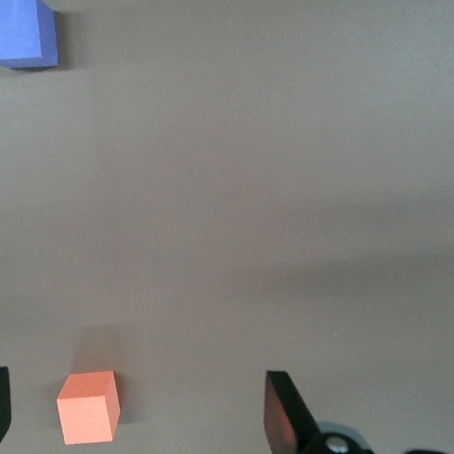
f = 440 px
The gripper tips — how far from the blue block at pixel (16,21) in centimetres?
40.0 centimetres

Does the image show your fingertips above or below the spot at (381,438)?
above

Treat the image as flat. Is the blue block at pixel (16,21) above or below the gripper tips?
above

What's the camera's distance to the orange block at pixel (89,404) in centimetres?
51.9 centimetres

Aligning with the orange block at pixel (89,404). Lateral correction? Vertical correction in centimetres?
left by 8.3 centimetres, then down by 20.1 centimetres

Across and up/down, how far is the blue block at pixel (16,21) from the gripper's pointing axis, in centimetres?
left by 14.1 centimetres, then up by 22.6 centimetres

